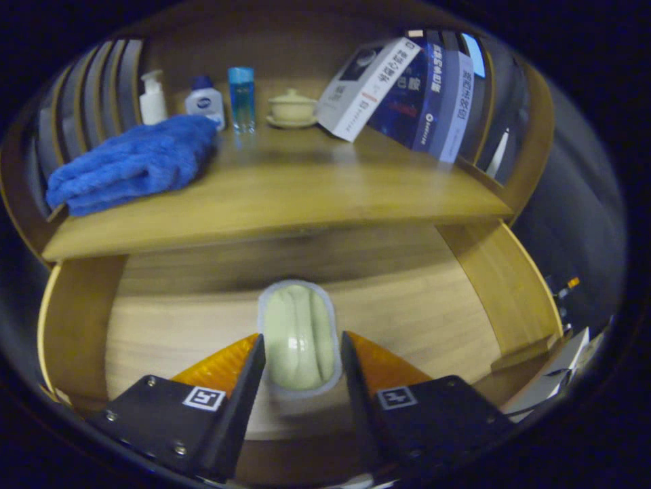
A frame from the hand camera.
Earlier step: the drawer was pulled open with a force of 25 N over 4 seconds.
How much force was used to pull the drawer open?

The drawer was pulled open with a force of 25 N.

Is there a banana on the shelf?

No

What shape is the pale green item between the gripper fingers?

A rounded oblong

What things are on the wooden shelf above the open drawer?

Towel, bottles, lidded cup, books

Taking 6 inches as the threshold, is the cream lidded cup near column 292, row 109 beyond it from the camera? Yes or no?

yes

